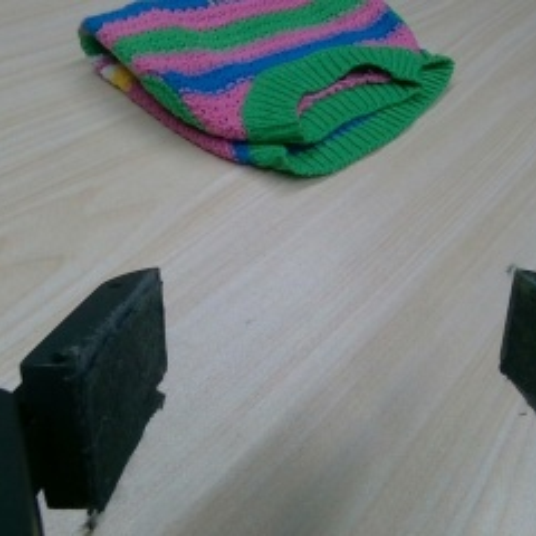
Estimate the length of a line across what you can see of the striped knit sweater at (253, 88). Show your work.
True span ≈ 17.1 cm
Opposite edges: (119, 88), (443, 88)
Span in the image = 443 − 119 = 324 px
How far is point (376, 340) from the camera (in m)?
0.166
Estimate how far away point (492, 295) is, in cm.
18.4
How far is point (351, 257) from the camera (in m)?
0.189
